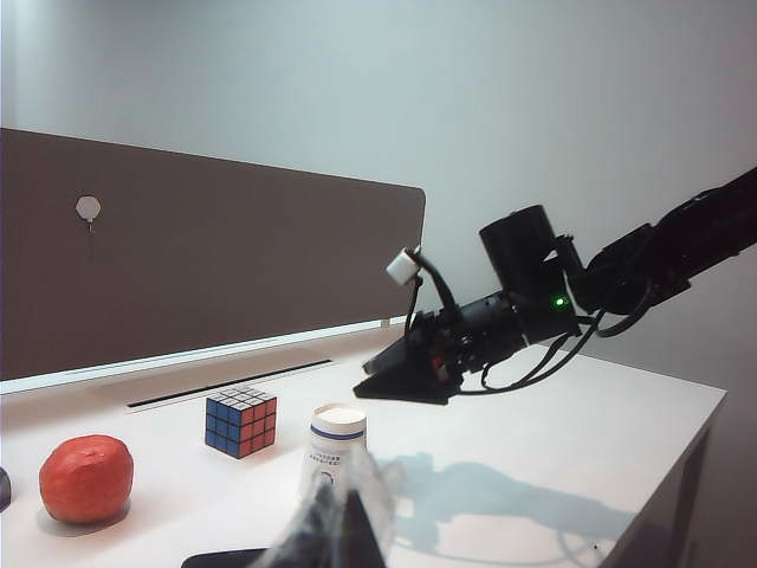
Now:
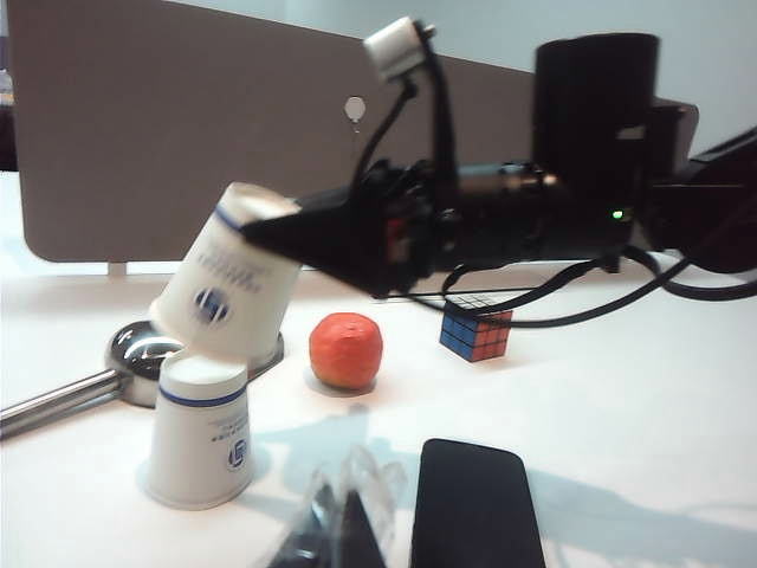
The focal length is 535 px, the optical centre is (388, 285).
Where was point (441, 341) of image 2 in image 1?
[207, 442]
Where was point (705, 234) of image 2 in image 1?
moved
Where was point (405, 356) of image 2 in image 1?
[165, 468]
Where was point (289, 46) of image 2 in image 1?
[0, 149]
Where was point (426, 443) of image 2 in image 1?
[185, 562]
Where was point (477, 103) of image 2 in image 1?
[225, 197]
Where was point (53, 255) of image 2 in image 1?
out of view
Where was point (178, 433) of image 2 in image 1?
out of view
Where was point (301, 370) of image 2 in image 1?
[32, 514]
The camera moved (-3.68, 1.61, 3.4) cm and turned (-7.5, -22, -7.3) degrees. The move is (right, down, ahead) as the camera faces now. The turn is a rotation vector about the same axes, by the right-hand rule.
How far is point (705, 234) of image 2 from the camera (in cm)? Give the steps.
In image 1: it moved, so can't triangulate
Depth by eye: about 25.7 cm
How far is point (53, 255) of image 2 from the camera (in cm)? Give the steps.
In image 1: out of view, so can't triangulate
Depth by eye: about 67.2 cm
